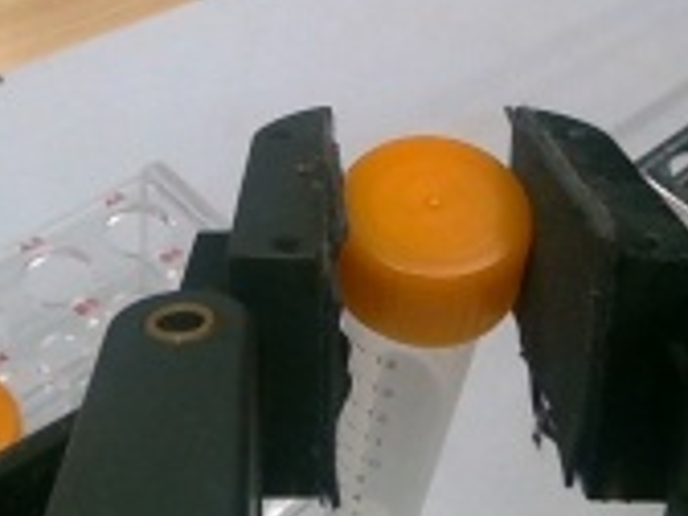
How much farther pixel x=79, y=198 is than pixel x=640, y=378 from the camera: 24.5 centimeters.
Of pixel x=161, y=26 and pixel x=460, y=313, the shallower in depth is pixel x=460, y=313.
Looking through the camera, pixel x=685, y=415 is about 7.7 centimeters away.
Seen from the camera, pixel x=100, y=292 lies at a depth of 21.4 centimeters.
Pixel x=640, y=378 lies at a distance from pixel x=79, y=198 of about 27.6 centimeters.
The estimated depth of pixel x=243, y=63 from the camera is 39.2 centimeters.
